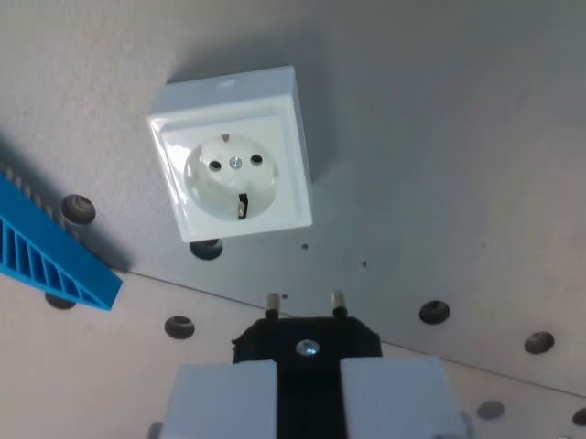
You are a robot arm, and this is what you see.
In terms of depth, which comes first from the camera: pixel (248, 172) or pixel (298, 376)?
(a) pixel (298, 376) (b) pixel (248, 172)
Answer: (a)
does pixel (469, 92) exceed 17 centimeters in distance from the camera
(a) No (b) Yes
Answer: (b)
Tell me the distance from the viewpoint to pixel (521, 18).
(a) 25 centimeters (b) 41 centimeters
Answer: (a)
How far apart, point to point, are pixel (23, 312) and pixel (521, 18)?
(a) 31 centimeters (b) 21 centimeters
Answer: (a)
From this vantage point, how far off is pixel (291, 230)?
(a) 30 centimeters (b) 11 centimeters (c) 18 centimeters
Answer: (a)
